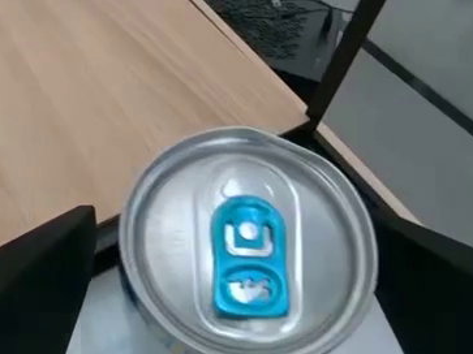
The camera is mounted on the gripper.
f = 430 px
The separation between the fingertips and the can measures 2 centimeters.
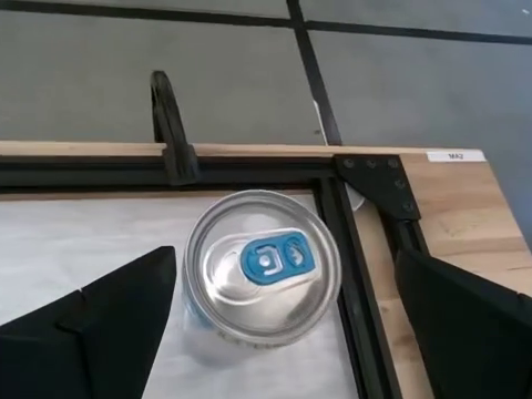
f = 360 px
The separation between the fingertips and the can measures 2 centimeters.
